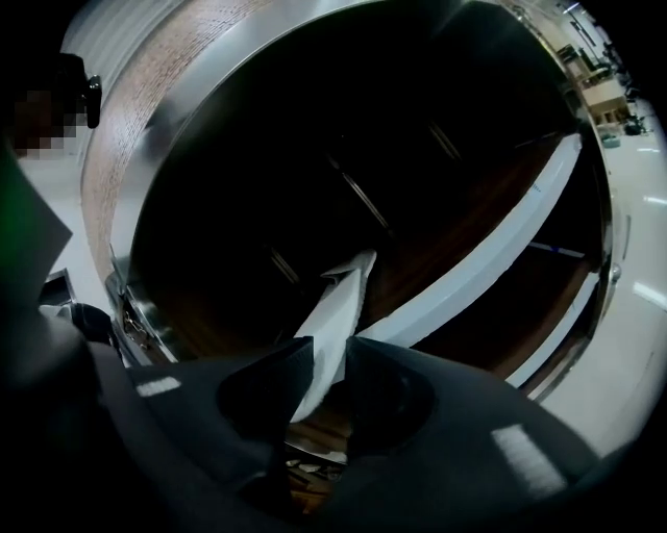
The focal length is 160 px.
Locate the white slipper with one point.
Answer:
[337,311]

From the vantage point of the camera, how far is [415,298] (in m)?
0.13

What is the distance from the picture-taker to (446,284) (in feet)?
0.40

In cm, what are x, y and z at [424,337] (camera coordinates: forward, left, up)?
(12.3, -8.4, -6.9)

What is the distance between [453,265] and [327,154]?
0.50 meters

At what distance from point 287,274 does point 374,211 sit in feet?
1.21

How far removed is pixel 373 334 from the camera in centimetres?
13.9

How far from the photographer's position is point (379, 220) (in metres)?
0.48

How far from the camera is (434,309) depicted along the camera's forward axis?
0.12 m

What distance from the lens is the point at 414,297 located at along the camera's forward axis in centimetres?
13.7

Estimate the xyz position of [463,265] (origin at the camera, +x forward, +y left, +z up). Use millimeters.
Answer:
(119, -120, -4)

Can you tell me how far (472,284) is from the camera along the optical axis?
0.361ft

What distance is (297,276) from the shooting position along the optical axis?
21.89 inches
